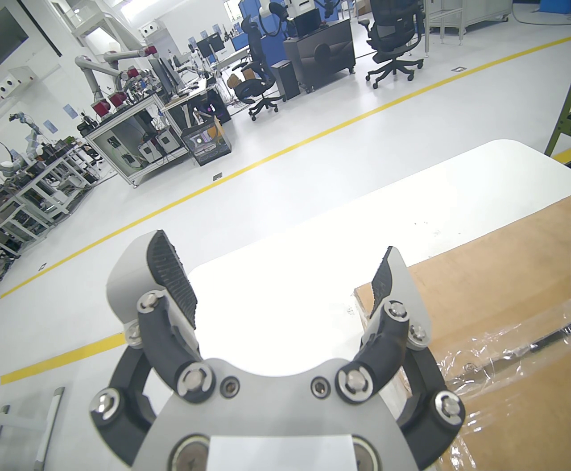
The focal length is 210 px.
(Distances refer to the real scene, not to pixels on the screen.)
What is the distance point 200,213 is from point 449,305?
6.692 feet

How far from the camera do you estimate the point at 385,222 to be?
499 millimetres

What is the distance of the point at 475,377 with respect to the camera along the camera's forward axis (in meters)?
0.16

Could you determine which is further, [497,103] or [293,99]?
[293,99]

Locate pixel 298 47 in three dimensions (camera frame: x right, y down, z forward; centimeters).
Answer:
(26.8, -256.6, 273.0)

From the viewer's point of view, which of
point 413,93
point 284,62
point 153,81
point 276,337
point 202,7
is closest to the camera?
point 276,337

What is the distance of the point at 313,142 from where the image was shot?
2.15 meters

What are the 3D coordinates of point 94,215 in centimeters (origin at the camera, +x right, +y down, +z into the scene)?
(-263.3, -33.1, 293.5)

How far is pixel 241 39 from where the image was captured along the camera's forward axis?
4733 mm

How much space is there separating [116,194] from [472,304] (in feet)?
13.37

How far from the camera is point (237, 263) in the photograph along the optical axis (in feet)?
1.92

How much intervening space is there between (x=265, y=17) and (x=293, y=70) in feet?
2.75

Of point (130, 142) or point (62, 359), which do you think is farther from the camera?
point (130, 142)

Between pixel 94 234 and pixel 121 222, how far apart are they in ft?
1.34

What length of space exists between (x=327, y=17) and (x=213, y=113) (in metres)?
2.10

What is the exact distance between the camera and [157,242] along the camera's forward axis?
0.10 metres

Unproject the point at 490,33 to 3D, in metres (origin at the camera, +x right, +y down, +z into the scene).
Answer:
(2.990, -2.889, 2.511)

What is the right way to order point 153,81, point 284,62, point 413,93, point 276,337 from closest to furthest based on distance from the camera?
1. point 276,337
2. point 413,93
3. point 153,81
4. point 284,62

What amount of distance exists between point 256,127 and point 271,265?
2.93 m

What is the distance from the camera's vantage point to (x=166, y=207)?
2.32 m

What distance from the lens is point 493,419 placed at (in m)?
0.15

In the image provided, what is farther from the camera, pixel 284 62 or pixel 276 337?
pixel 284 62

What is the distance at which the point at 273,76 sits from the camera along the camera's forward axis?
3050 millimetres
